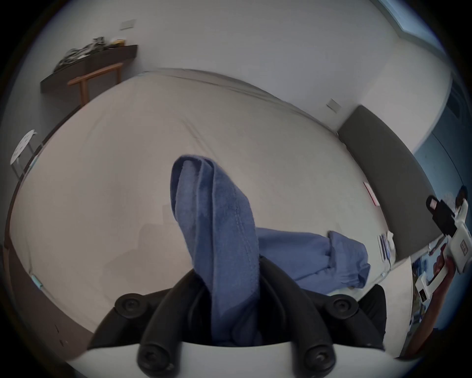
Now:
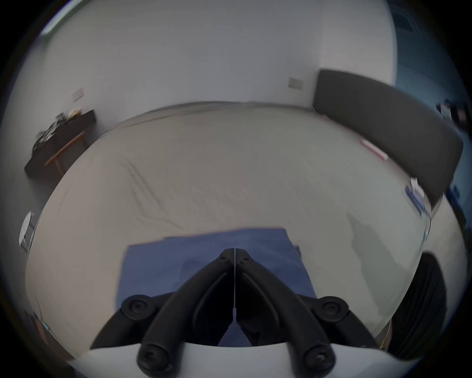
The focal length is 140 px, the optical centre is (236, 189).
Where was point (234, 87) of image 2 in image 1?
[281, 85]
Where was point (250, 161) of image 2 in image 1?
[293, 169]
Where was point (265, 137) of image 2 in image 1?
[302, 151]
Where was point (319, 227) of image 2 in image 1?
[324, 231]
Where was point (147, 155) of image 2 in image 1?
[207, 122]
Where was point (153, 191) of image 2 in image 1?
[223, 164]
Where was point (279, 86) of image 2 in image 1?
[319, 102]
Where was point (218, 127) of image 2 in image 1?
[267, 122]
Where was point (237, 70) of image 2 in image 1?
[291, 72]
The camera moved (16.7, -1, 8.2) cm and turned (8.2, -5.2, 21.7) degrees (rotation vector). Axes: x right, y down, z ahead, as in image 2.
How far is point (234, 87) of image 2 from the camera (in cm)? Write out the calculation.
Same point in image 1: (281, 85)
Lens distortion: too large to triangulate
Estimated depth ≈ 101.9 cm
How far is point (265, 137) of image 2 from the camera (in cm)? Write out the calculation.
Same point in image 1: (302, 151)
Lens distortion: too large to triangulate
Estimated depth ≈ 47.5 cm
